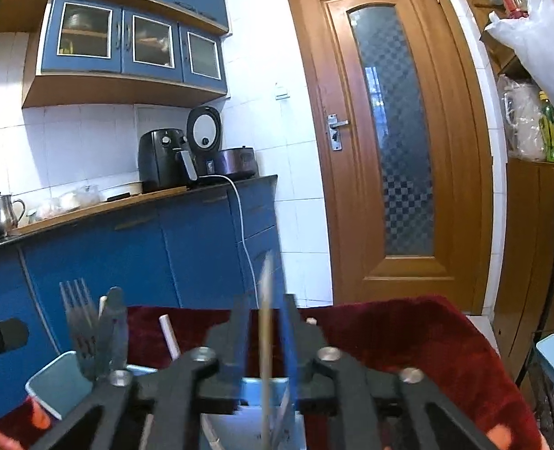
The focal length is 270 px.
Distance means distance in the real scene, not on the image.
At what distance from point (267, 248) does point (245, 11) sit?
144.1 cm

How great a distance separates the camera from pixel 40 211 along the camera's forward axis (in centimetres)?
69.0

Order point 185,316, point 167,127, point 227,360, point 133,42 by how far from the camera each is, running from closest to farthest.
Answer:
1. point 227,360
2. point 185,316
3. point 133,42
4. point 167,127

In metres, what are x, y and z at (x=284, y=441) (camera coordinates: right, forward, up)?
(0.007, 0.125, -0.129)

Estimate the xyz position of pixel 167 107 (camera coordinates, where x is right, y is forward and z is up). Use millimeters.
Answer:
(-635, 1411, 699)

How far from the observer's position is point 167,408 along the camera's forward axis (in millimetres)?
51

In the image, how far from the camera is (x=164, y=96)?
1235 millimetres

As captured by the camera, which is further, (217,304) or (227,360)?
(217,304)

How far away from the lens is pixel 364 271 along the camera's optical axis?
52.74 inches

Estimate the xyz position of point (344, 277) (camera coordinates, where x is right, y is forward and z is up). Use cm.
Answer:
(35.9, 139.5, -27.7)

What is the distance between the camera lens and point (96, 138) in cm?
103.8

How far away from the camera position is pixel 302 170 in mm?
1397

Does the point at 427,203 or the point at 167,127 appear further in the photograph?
the point at 167,127

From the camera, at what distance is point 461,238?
1.080 metres

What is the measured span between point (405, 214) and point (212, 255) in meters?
0.898

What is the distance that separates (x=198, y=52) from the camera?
4.027 feet

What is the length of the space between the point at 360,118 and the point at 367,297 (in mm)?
900

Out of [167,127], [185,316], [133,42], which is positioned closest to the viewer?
[185,316]

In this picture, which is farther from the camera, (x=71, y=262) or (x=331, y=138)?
(x=331, y=138)

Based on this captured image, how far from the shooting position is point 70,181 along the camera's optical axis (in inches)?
36.57

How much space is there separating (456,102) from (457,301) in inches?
37.90

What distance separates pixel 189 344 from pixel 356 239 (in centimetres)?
111.8

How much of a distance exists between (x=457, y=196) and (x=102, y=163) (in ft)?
5.468
